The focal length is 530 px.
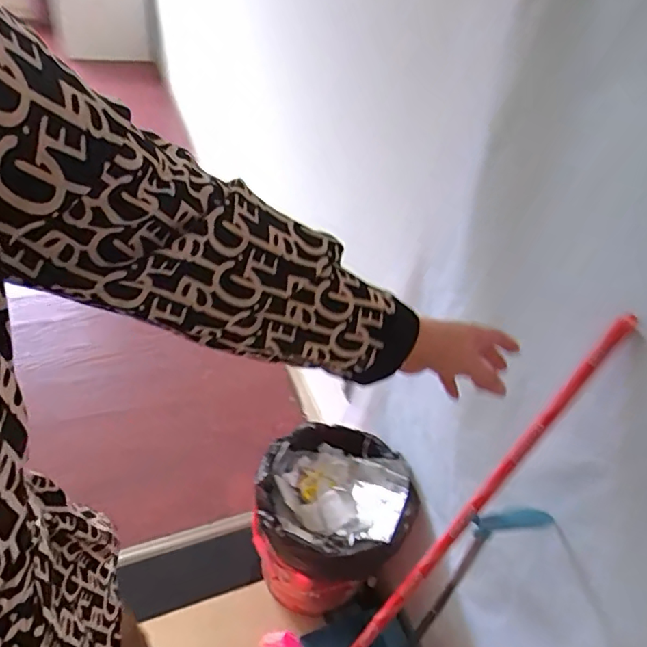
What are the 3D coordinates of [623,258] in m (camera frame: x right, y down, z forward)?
(0.436, -0.094, 0.766)

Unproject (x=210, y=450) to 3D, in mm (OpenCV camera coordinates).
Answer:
(-361, 407, 1704)

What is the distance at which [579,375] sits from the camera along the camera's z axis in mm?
635

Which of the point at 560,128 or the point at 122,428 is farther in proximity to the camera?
the point at 122,428

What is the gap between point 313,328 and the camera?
0.445 meters

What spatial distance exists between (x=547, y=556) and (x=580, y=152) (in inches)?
22.63

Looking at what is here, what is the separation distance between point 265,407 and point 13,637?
147.2 centimetres

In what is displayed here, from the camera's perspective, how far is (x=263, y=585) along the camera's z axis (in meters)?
1.272

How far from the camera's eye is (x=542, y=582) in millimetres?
789

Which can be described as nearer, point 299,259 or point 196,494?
point 299,259

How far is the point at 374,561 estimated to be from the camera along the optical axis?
102.1 centimetres

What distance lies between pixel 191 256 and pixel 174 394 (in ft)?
4.759

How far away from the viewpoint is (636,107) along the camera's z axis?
22.18 inches

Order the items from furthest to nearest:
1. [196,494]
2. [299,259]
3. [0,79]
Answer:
[196,494], [299,259], [0,79]

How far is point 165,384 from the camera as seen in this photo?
5.693ft

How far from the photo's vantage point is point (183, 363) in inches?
68.77

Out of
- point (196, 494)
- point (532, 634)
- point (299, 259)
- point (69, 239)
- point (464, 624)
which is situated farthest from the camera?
point (196, 494)

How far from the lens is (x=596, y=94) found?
0.580 meters

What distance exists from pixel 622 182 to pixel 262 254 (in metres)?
0.537

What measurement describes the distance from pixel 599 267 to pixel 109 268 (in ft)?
2.414

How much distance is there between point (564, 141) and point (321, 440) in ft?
2.638

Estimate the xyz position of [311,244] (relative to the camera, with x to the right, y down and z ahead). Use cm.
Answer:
(-1.0, -6.5, 43.5)

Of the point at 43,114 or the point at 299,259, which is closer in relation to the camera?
the point at 43,114
